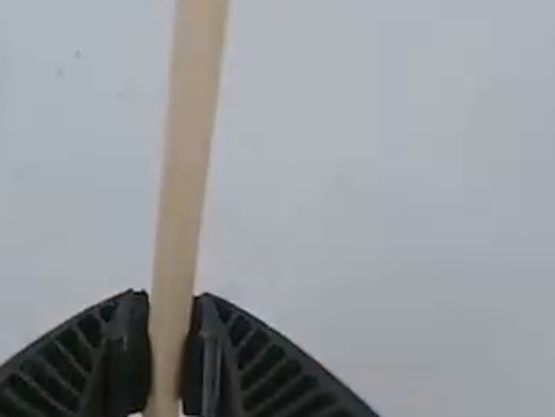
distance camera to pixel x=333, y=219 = 12.0 inches.
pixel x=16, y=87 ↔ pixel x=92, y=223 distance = 2.5 inches.
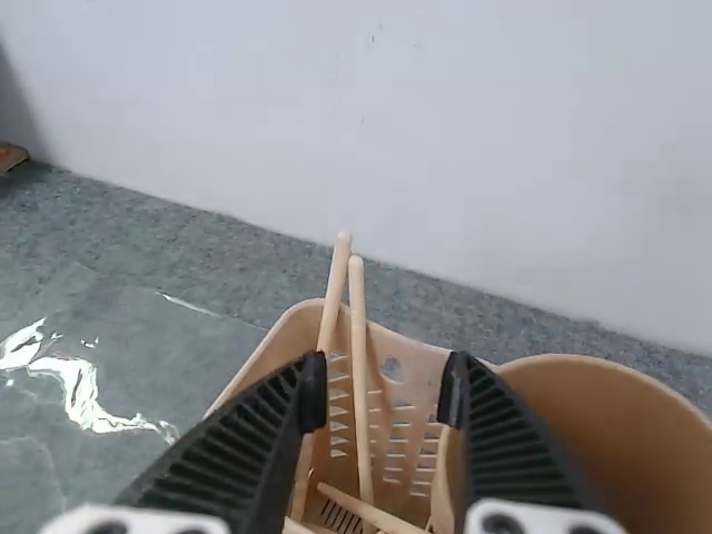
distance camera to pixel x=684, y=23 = 9.4 inches.
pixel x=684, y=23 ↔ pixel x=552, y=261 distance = 6.8 inches.
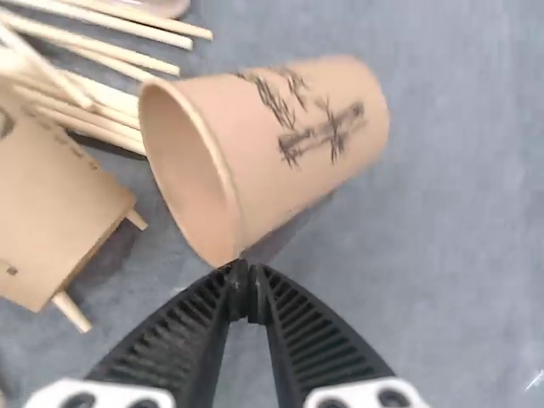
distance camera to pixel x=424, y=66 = 9.7 inches.
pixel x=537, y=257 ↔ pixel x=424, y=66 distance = 5.3 inches.
